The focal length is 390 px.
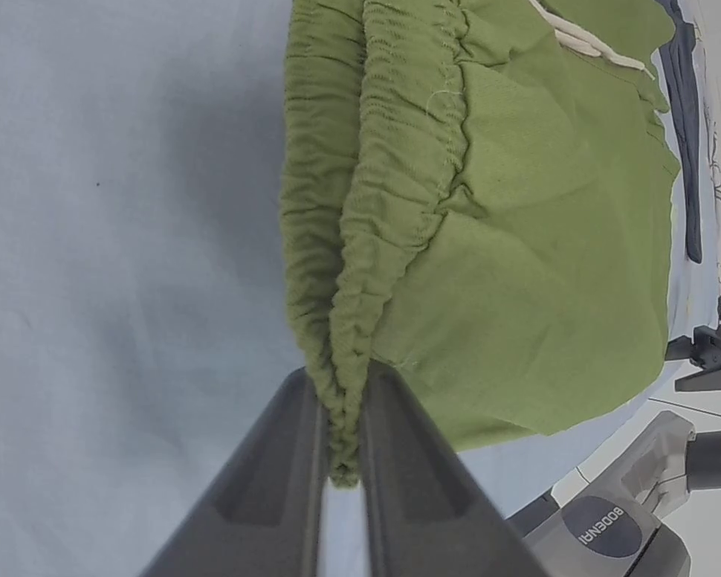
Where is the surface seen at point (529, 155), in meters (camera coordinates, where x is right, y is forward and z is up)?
(0.048, 0.098, 0.035)

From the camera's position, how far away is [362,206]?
0.267 feet

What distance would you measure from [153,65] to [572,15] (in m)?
0.239

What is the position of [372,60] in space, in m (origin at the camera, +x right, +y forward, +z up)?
(0.004, 0.083, 0.055)

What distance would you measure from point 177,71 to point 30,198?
0.171 feet

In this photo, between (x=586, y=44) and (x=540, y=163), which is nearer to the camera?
(x=540, y=163)

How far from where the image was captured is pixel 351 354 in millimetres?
85

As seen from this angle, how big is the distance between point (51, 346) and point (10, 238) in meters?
0.029

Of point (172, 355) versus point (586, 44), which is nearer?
point (172, 355)

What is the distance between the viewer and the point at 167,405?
0.337 feet

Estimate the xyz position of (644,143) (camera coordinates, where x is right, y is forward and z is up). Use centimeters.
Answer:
(21.5, 23.6, 9.4)

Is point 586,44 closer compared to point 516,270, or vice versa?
point 516,270

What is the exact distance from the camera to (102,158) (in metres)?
0.082

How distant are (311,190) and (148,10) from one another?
72 mm

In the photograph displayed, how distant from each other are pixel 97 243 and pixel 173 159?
3.0 centimetres

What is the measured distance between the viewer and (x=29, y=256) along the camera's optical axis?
0.076 metres

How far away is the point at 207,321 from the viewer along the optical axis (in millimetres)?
106

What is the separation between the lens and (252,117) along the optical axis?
0.103 metres

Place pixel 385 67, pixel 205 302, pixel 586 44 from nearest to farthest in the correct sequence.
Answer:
pixel 385 67 → pixel 205 302 → pixel 586 44

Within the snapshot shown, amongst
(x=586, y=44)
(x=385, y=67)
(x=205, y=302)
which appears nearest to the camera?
(x=385, y=67)

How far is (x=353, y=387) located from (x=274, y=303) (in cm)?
4.4

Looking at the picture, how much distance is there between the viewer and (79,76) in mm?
73

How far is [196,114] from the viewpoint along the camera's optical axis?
0.094 m
